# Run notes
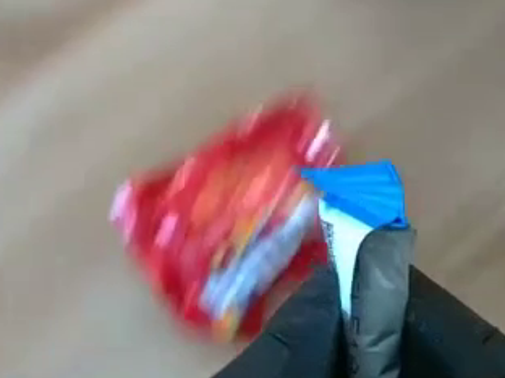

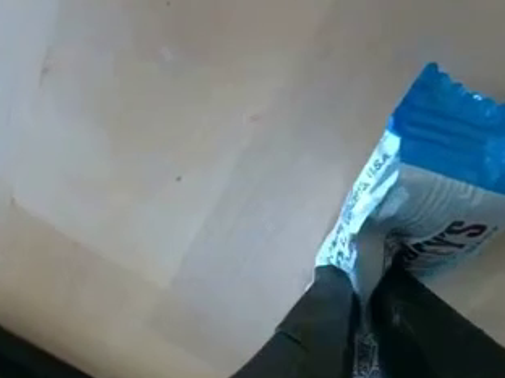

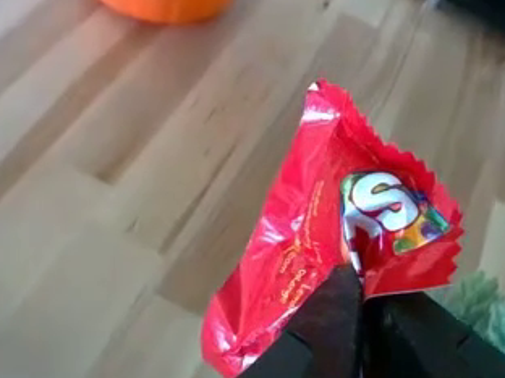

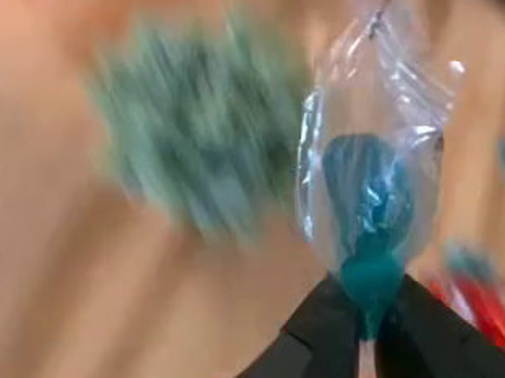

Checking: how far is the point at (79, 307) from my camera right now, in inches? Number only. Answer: 14.1
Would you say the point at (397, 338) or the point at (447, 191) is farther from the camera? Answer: point at (447, 191)
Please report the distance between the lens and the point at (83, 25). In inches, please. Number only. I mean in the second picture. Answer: 4.1
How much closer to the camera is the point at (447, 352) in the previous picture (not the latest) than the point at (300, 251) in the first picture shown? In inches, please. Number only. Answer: 4.2
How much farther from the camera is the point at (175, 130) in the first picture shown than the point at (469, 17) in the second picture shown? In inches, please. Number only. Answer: 4.7
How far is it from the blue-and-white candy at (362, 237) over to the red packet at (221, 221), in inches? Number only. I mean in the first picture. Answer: 4.1
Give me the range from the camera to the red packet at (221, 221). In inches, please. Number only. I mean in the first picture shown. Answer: 7.1
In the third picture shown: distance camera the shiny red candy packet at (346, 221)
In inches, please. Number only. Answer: 4.1
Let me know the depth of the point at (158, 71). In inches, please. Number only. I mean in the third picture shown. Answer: 14.3
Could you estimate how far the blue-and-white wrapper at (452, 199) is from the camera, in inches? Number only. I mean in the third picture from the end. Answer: 3.4
